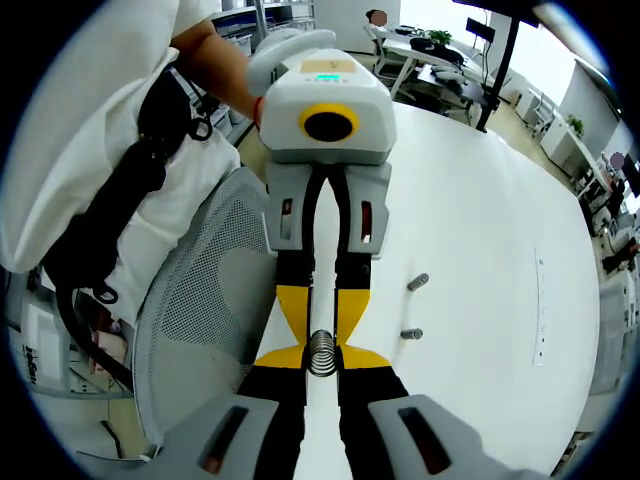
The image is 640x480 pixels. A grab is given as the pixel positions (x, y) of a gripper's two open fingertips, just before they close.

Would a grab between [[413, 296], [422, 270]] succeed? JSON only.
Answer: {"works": true}

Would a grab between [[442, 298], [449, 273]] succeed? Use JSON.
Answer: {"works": false, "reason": "misses"}

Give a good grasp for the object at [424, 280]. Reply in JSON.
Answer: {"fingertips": [[410, 273], [423, 293]]}

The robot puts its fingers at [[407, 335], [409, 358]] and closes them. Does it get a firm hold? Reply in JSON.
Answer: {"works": false, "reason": "finger_hits_object"}

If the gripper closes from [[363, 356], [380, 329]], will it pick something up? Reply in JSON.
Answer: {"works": false, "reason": "misses"}

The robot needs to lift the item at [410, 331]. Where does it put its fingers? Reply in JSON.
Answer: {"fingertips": [[391, 336], [428, 332]]}

